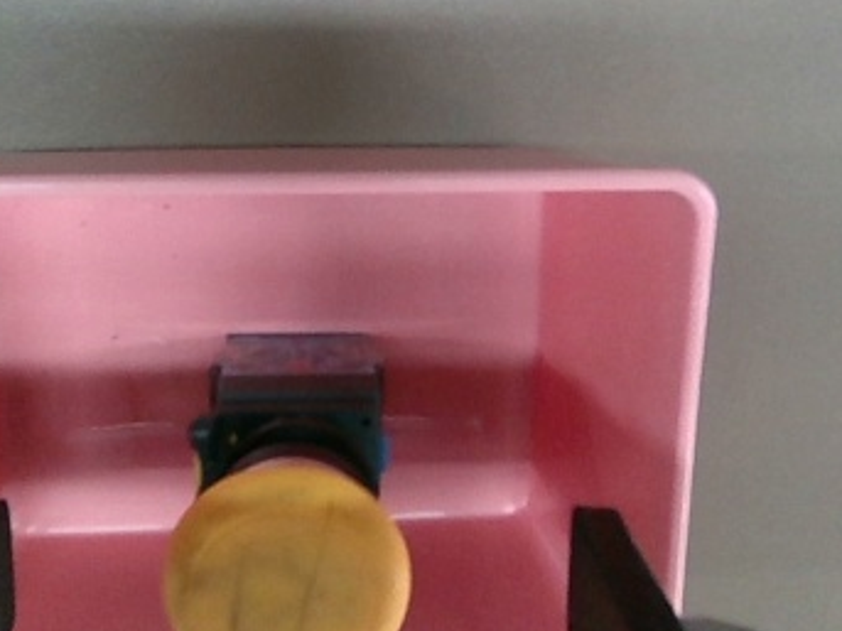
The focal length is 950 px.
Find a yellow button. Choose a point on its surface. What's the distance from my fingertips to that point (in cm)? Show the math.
Where the fingertips would meet: at (299, 531), depth ≈ 16.4 cm
Yellow button: at (288, 568), depth ≈ 14.5 cm
Forward = object depth - fingertip depth = 14.5 - 16.4 = -1.9 cm
Right of the fingertips ≈ -0.1 cm
Down from the fingertips ≈ -0.1 cm
Straight-line distance = √(forward² + right² + down²) = √((-1.9)² + (-0.1)² + (-0.1)²) = 1.9 cm
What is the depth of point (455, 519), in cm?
23.9
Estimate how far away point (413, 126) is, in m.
0.22
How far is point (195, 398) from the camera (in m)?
0.23
